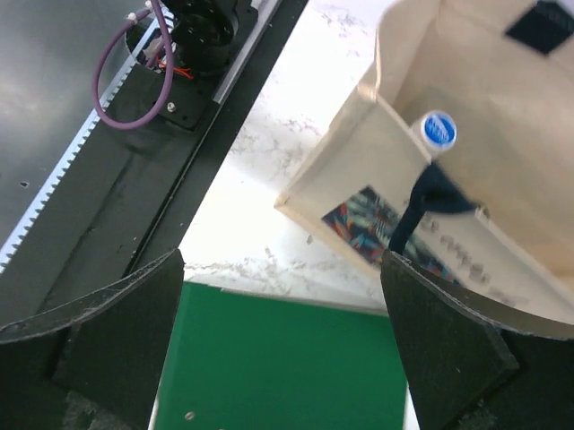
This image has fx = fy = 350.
Question: To remove the part of the beige canvas bag located at (455, 57) from the shot by discarding one half, right or left, which half goes?
Answer: right

Question: Suppose the beige canvas bag located at (455, 57) gets nudged to the right in the picture; would it end up more centred?
Answer: no

